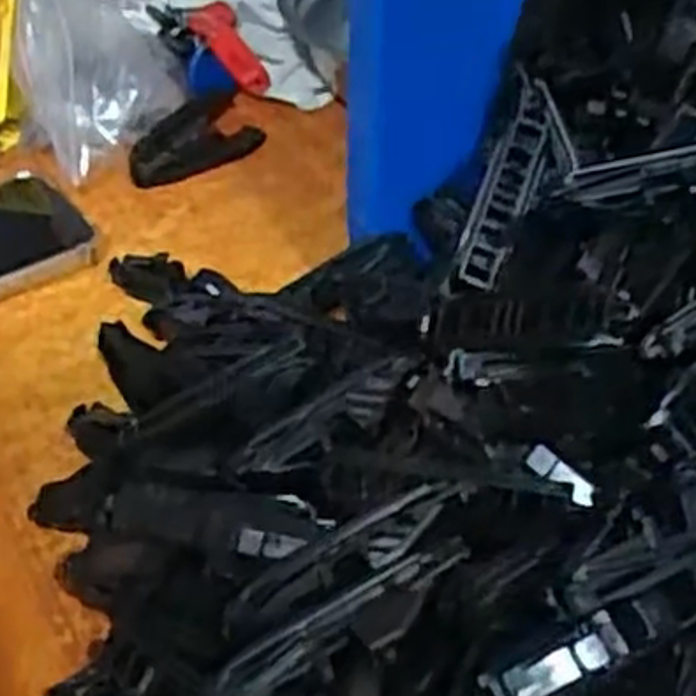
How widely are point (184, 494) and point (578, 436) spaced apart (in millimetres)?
126

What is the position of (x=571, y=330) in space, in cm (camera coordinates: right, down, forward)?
(6.4, -0.5, 33.1)

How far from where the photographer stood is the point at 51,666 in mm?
366

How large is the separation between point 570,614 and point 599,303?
0.085 meters

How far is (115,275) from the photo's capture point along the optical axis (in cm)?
51.5

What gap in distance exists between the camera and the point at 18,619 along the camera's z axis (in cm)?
37.6

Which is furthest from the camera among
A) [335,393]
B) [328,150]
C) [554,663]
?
[328,150]

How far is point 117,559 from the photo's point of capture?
1.181 ft

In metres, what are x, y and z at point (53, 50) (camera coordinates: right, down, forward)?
(-0.154, -0.155, 0.579)

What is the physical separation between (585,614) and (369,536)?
65 mm

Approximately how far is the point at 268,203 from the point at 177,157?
0.057m

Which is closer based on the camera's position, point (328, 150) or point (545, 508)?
point (545, 508)

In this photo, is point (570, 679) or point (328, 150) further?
point (328, 150)

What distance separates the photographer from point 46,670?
1.201 feet

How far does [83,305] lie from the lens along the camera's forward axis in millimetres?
505

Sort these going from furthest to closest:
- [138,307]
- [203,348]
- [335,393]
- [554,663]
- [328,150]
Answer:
1. [328,150]
2. [138,307]
3. [203,348]
4. [335,393]
5. [554,663]

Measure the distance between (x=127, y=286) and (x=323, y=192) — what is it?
12.6 cm

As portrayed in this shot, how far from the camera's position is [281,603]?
1.054ft

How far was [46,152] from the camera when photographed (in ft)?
1.976

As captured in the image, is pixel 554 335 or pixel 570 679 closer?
pixel 570 679

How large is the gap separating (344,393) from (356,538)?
0.071 metres

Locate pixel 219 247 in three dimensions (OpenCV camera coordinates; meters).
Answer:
(-0.063, -0.049, 0.553)

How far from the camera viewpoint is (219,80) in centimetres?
65.6
